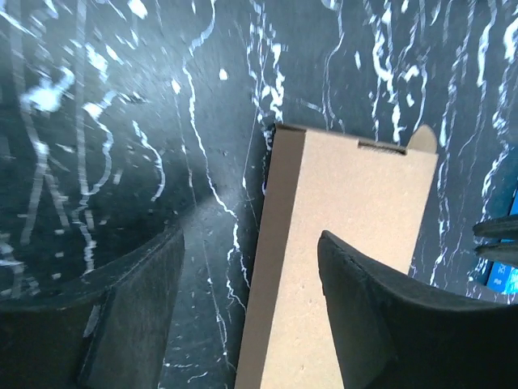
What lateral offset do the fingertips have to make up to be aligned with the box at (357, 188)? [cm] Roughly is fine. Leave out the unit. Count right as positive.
7
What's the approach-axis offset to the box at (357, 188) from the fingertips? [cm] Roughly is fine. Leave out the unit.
5
